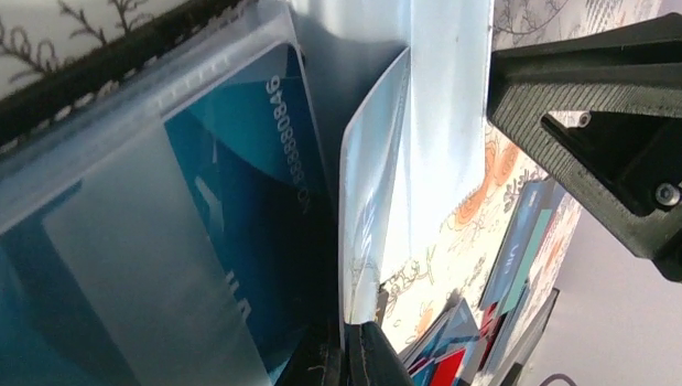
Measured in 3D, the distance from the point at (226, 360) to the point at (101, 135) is 4.9 cm.
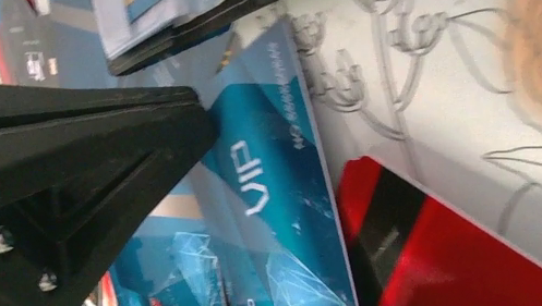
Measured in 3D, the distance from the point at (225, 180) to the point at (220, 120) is 1.7 cm.
